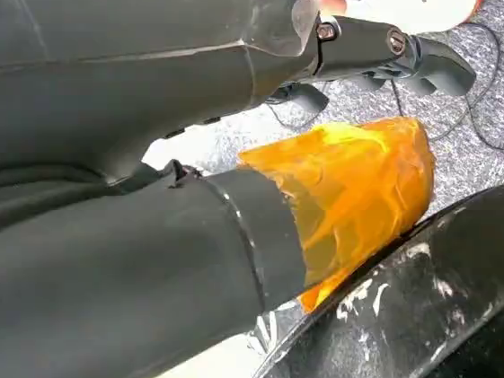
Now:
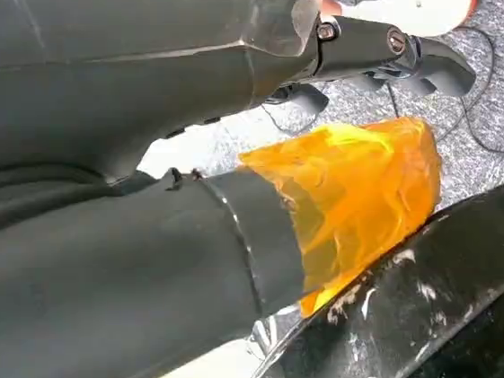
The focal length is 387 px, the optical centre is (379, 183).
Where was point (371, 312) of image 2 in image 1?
[383, 308]
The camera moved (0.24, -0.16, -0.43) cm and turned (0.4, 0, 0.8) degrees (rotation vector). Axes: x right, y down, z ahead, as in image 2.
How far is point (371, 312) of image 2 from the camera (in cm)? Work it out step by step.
Same point in image 1: (383, 308)
Lens distortion: small
Without the rotation = (383, 308) rotated by (-0.4, 0, -0.8) degrees = (385, 311)
Parallax in x = 385 - 371 = 14 px
Pixels from centre = 385 - 379 = 6 px
Depth = (focal length * move right - pixels from centre * move ahead) / parallax = (387 * 0.24 - 6 * (-0.43)) / 14 = (92.88 - (-2.58)) / 14 = 95.46 / 14 = 6.8 cm
